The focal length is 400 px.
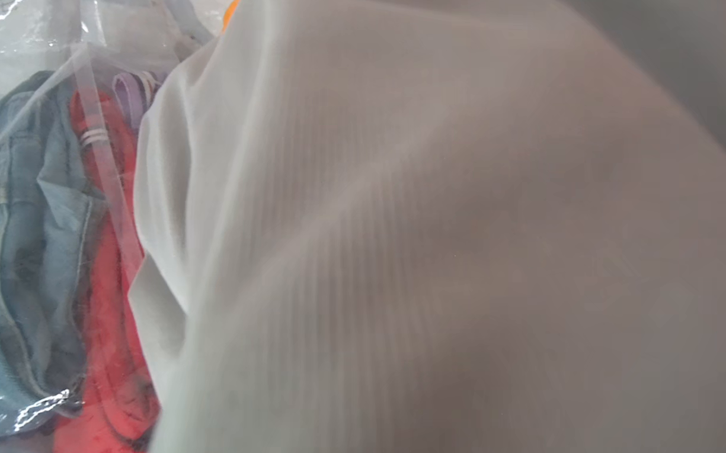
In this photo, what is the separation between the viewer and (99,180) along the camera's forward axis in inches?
10.65

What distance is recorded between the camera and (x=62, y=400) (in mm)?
234

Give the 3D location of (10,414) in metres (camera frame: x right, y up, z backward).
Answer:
(-0.197, -0.097, -0.220)

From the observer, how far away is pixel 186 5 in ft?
1.044

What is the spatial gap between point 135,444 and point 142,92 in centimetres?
23.5

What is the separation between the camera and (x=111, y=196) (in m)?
0.267

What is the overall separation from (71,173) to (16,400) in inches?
5.15

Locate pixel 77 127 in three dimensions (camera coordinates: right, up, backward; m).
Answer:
(-0.219, 0.071, -0.291)

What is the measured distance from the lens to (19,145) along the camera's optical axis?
10.29 inches

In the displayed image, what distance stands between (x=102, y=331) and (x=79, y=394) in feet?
0.120

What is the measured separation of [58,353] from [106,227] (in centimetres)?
7.5

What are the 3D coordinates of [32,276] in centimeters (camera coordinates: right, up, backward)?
(-20.0, -2.8, -23.3)

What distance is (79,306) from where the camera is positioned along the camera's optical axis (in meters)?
0.246

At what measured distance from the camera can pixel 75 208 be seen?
0.247 m

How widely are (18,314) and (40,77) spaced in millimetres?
202

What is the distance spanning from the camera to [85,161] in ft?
0.895

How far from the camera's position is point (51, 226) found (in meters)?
0.244
